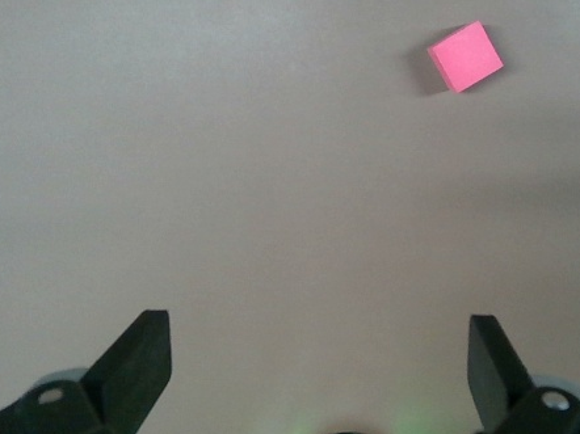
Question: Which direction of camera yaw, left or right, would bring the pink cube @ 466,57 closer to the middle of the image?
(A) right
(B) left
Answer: A

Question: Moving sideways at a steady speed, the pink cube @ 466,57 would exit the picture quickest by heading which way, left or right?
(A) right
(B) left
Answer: A

